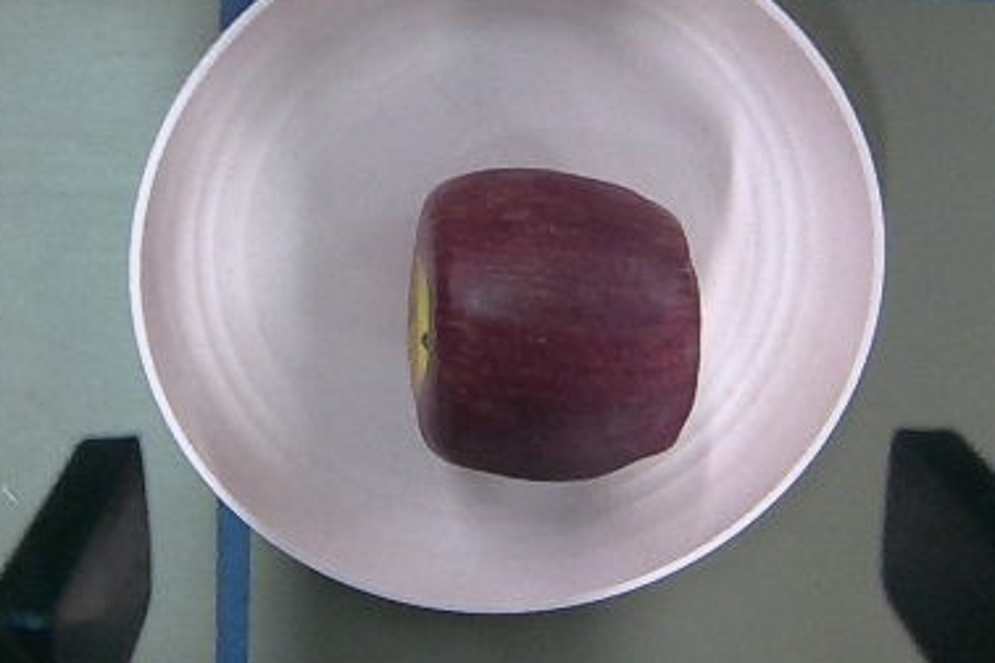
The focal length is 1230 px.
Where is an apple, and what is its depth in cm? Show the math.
Position in the image: (551, 290)
Opposite edges: (554, 172), (554, 480)
Size in the image = 480 − 172 = 308 px
Actual size ≈ 7.2 cm
Distance from the camera = focal length × actual size ÷ size in the image = 1230 × 7.2 ÷ 308 = 28.8 cm
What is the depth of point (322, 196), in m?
0.341
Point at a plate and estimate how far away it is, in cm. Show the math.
Position in the image: (569, 40)
Opposite edges: (132, 259), (883, 259)
Size in the image = 883 − 132 = 751 px
Actual size ≈ 19.7 cm
Distance from the camera = focal length × actual size ÷ size in the image = 1230 × 19.7 ÷ 751 = 32.3 cm
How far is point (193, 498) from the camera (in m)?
0.371
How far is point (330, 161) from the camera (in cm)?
33.8
